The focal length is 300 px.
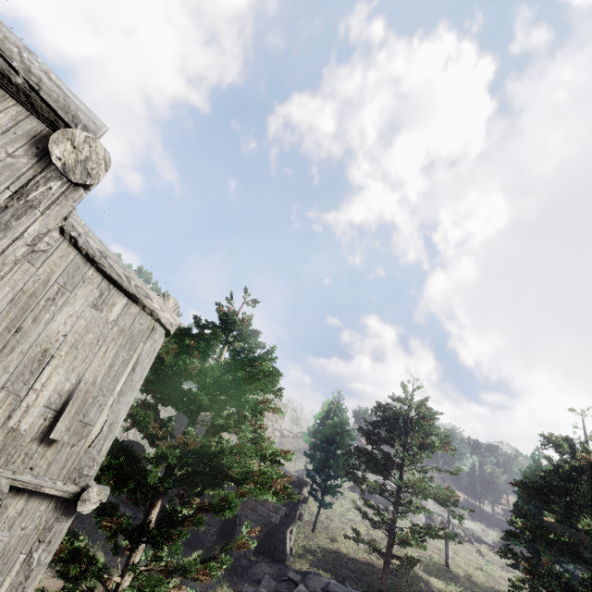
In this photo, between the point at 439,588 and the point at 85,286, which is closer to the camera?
the point at 85,286

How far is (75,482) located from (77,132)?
4237mm

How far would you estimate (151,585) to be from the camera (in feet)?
17.8

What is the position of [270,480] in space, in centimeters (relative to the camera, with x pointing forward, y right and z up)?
(643, -55, -401)

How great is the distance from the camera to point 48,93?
2.27m

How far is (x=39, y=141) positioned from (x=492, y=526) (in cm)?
8037

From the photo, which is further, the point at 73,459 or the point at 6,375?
the point at 73,459

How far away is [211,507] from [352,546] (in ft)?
74.5

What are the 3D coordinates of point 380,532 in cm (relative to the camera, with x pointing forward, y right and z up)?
(2800, 801, -2236)

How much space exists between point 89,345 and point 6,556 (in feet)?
8.03

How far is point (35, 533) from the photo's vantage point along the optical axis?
11.8ft

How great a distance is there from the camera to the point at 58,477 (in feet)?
12.5

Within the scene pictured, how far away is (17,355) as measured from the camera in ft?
12.0

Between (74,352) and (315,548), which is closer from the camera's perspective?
(74,352)

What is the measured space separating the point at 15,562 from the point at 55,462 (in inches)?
40.6

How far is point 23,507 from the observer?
3.53 m

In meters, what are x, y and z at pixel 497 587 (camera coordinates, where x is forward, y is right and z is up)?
(24.97, 16.97, -24.62)

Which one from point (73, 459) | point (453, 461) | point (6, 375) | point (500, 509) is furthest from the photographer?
point (500, 509)

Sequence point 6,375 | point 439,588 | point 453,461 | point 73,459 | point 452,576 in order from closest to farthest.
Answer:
1. point 6,375
2. point 73,459
3. point 439,588
4. point 452,576
5. point 453,461

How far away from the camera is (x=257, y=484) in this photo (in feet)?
20.9

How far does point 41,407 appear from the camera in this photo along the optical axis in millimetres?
3717

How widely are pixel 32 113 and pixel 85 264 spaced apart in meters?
2.61

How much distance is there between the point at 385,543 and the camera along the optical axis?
2530cm
